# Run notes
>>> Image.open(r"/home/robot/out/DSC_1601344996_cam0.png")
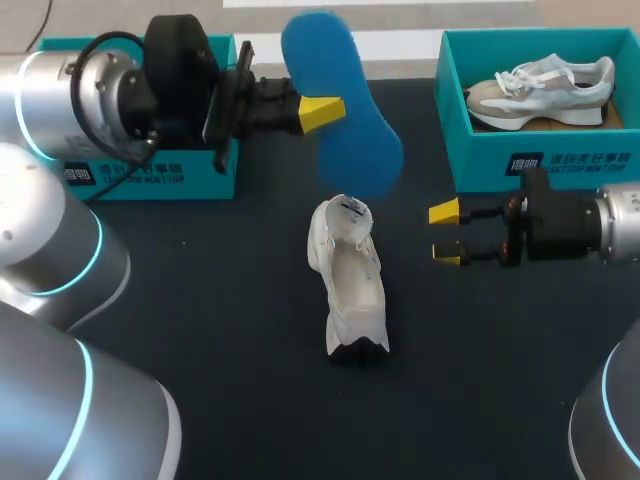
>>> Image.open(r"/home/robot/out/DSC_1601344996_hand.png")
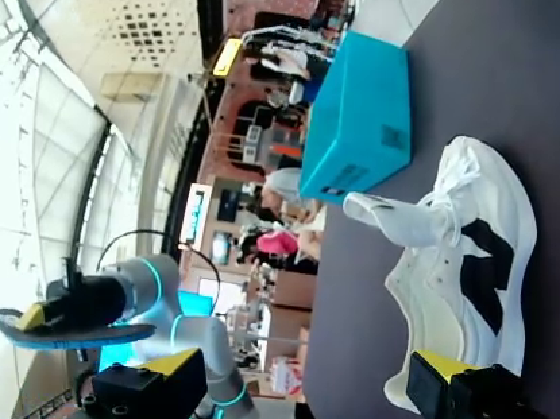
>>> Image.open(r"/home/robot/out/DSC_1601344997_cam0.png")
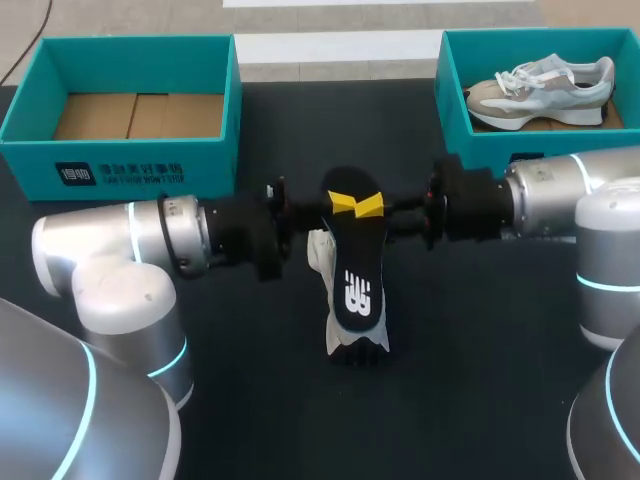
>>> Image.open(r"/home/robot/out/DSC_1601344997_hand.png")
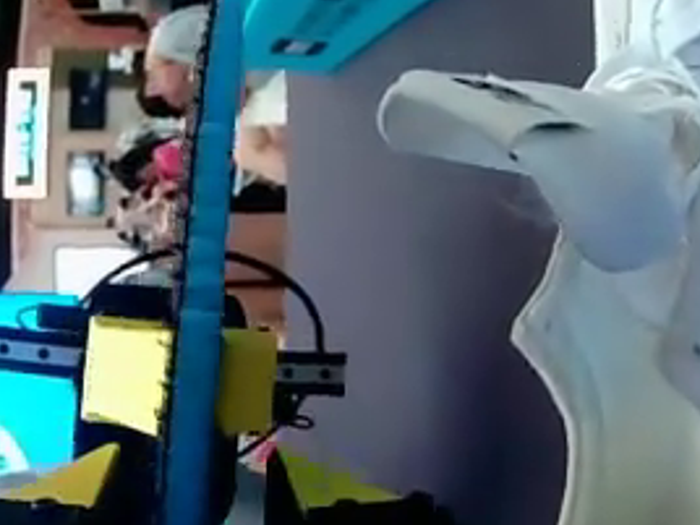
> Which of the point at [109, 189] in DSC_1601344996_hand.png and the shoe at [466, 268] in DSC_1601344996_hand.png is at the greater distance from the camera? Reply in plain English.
The point at [109, 189] in DSC_1601344996_hand.png, I'd say.
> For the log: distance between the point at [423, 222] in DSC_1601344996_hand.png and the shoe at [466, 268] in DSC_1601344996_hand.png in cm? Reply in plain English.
Looks like 5 centimetres.
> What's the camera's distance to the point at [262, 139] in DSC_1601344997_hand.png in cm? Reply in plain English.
Approximately 203 centimetres.
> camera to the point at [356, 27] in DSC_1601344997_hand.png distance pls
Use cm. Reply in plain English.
That's 50 centimetres.
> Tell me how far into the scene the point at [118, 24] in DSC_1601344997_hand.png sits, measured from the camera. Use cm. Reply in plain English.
The point at [118, 24] in DSC_1601344997_hand.png sits about 565 centimetres away.
